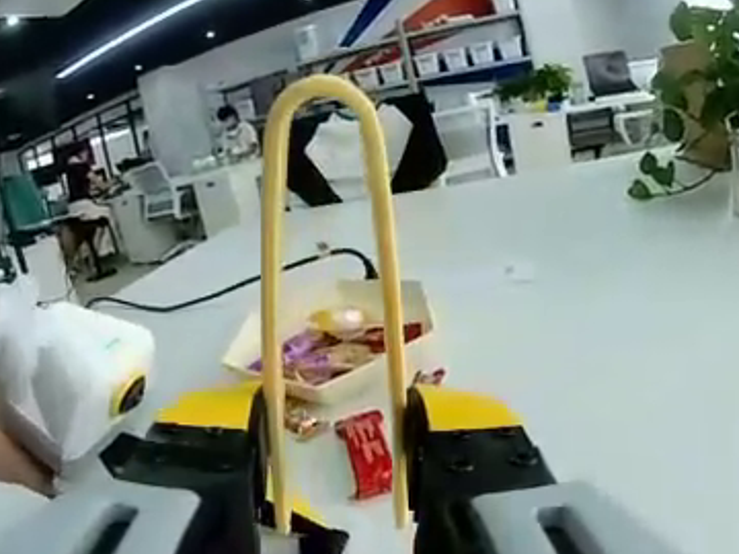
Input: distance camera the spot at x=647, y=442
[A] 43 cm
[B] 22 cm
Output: B
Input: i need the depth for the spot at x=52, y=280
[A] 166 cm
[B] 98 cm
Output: A
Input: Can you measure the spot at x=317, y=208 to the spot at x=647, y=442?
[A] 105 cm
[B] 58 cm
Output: A
